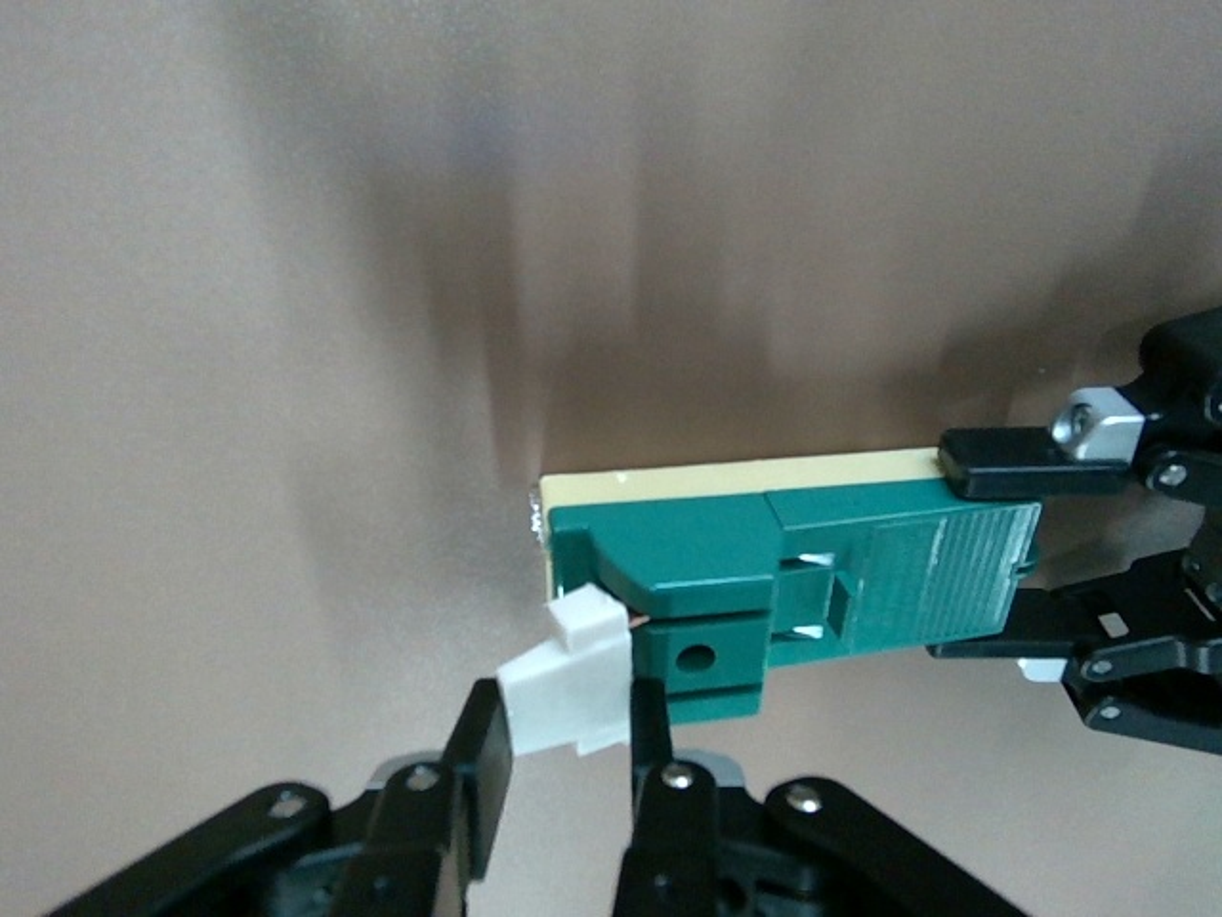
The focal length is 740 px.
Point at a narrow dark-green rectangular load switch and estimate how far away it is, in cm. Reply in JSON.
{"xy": [753, 568], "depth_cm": 15.2}
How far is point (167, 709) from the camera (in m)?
0.196
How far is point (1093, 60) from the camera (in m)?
0.150
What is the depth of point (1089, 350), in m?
0.183
